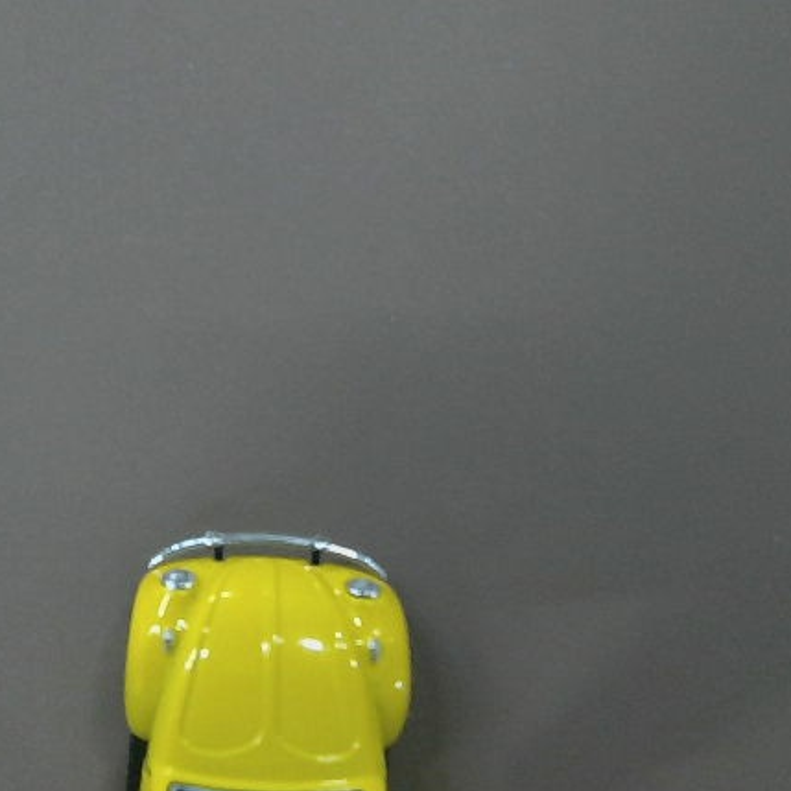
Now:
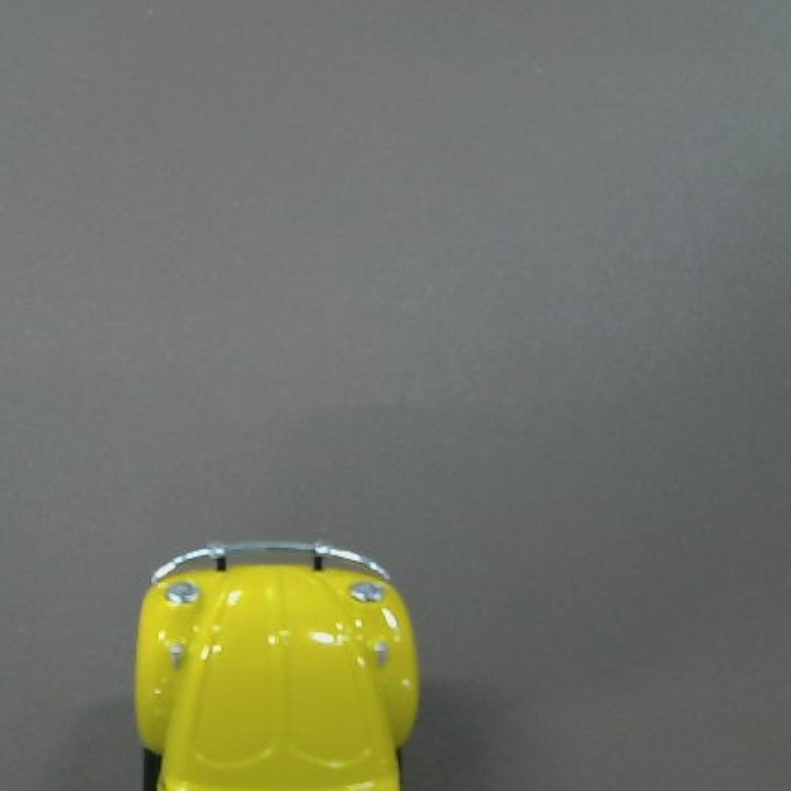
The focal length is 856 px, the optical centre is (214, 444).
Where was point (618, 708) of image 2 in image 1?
[655, 225]
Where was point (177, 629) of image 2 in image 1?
moved
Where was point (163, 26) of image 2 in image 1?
out of view
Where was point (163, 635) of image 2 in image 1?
moved
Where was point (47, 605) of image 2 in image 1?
[24, 103]
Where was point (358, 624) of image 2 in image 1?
moved
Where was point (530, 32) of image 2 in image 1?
out of view
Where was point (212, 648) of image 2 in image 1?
moved
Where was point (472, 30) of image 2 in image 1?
out of view
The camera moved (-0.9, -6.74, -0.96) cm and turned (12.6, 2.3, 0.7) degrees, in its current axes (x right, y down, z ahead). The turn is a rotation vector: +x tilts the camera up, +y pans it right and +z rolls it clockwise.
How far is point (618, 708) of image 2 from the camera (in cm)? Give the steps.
Match in image 1: (655, 225)
Lens distortion: small
With the camera's turn undone = (655, 225) rotated by (-12.6, -2.3, -0.7) degrees = (598, 415)
Parallax in y = 415 − 708 = -293 px
Pixels from centre = 415 − 444 = -29 px
Depth = (focal length × move down − pixels from centre × move ahead) / parallax = (856 × (-6.74) − (-29) × (-0.96)) / (-293) = (-5769.44 − 27.84) / (-293) = -5797.28 / (-293) = 19.8 cm
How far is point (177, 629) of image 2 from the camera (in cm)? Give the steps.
Match in image 1: it moved, so can't triangulate
Depth by eye ≈ 14.1 cm
